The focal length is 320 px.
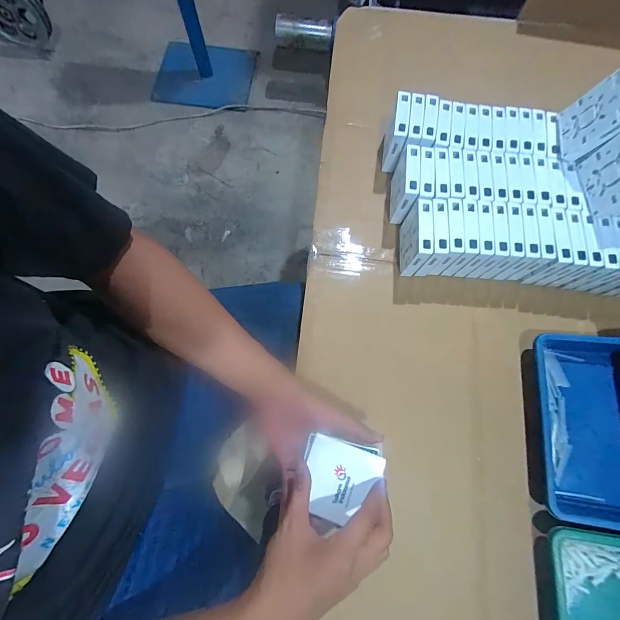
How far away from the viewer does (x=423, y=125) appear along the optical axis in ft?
1.641

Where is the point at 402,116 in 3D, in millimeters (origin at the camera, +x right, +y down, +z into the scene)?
(145, -304, 511)

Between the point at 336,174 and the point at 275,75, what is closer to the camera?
the point at 336,174

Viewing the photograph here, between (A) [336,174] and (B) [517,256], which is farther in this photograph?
(A) [336,174]

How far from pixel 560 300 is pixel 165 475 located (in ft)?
2.035

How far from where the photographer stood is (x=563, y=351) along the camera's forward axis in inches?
18.58

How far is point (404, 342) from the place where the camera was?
0.495 m

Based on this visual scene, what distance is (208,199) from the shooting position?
4.696ft

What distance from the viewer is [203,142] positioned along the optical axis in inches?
59.89

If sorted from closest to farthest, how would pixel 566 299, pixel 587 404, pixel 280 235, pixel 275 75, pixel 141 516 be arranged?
pixel 141 516
pixel 587 404
pixel 566 299
pixel 280 235
pixel 275 75

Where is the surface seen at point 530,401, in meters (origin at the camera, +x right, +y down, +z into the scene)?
(0.322, 0.134, 0.476)

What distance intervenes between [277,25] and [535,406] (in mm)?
1718

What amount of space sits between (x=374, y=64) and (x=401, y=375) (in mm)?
681

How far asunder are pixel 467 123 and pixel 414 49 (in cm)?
33.5

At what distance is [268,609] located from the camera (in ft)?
0.919

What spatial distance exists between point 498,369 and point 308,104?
1564mm

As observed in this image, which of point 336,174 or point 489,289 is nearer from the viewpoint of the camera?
point 489,289

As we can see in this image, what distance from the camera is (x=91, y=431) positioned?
272 mm

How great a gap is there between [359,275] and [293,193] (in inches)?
40.30

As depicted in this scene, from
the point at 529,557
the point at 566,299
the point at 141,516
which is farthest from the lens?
the point at 566,299

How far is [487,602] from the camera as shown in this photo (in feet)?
1.260

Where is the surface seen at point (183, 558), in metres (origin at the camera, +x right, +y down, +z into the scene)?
(-0.147, 0.288, 0.377)

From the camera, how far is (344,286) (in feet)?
1.732
